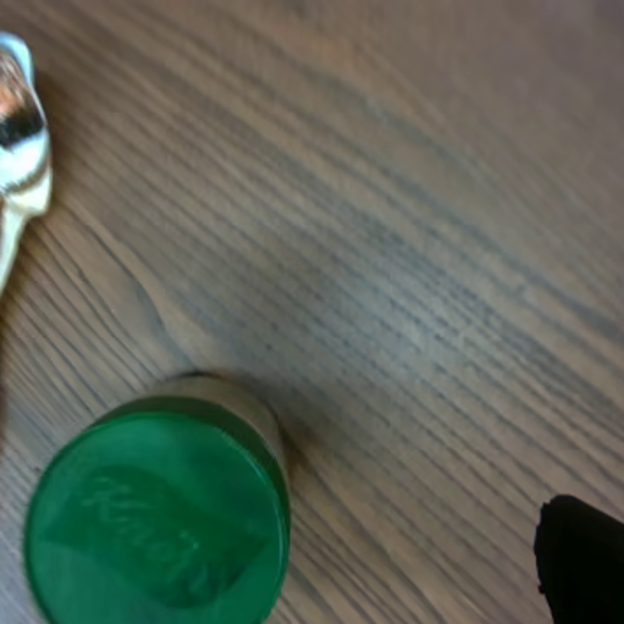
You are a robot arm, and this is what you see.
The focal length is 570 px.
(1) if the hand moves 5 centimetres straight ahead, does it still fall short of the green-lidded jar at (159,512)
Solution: No.
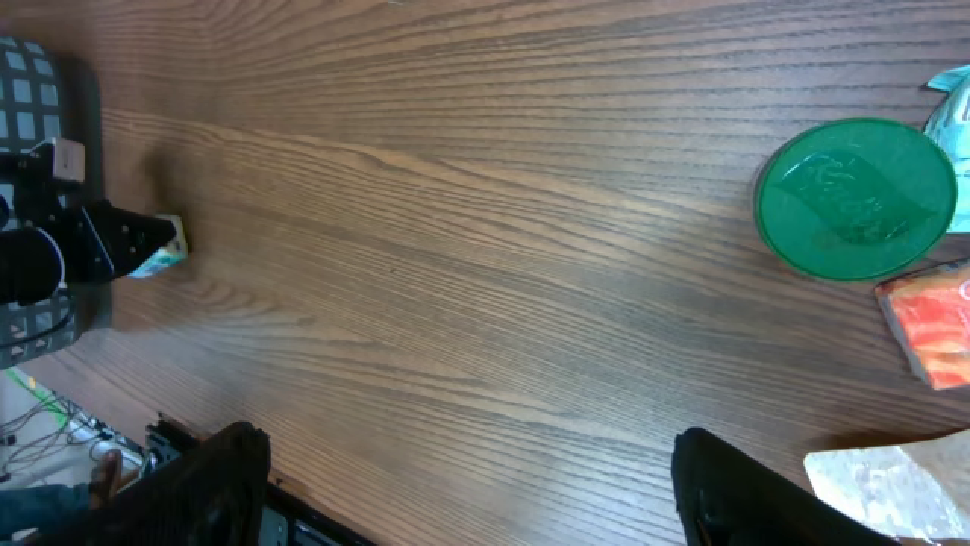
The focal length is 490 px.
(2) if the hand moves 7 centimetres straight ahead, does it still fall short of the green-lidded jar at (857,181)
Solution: Yes.
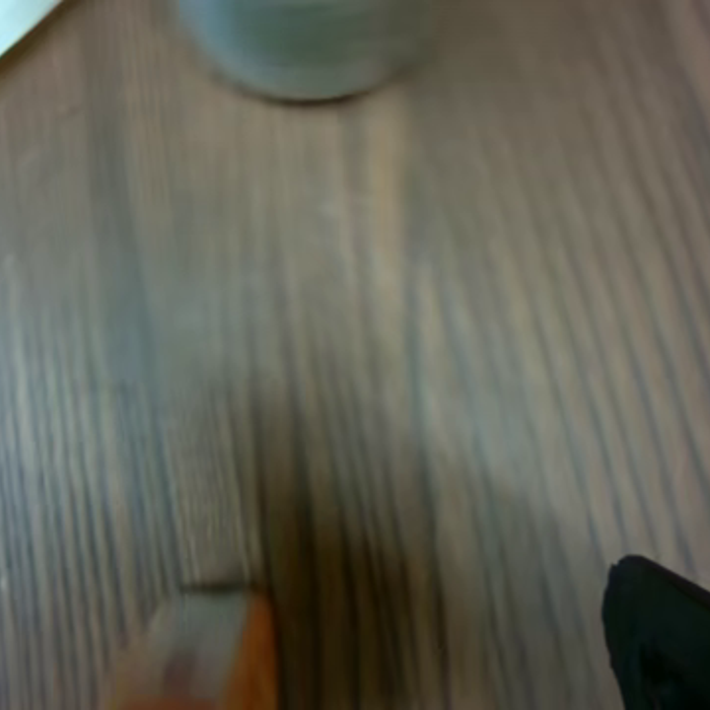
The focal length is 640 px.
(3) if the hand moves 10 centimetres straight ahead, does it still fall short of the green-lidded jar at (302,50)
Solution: No.
